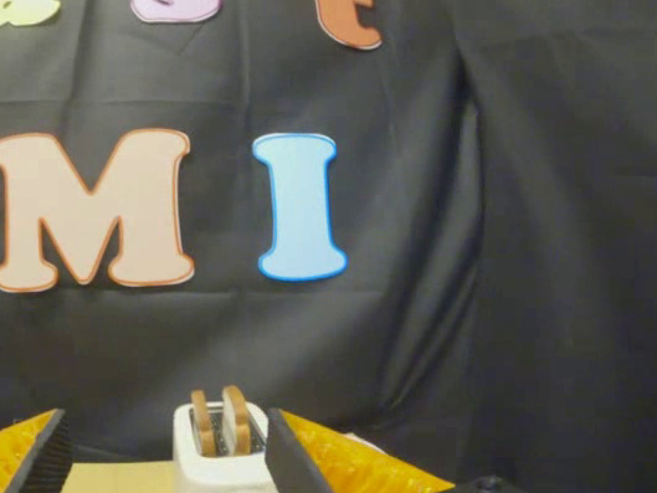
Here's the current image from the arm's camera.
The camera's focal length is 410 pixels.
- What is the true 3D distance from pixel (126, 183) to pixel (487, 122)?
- approximately 35.1 in
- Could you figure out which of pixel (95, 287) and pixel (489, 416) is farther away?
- pixel (489, 416)
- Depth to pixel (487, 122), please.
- approximately 37.6 in
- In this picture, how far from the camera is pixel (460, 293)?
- approximately 34.6 in
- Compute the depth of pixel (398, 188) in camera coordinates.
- approximately 33.6 in
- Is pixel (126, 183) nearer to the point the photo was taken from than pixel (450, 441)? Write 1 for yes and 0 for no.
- 1
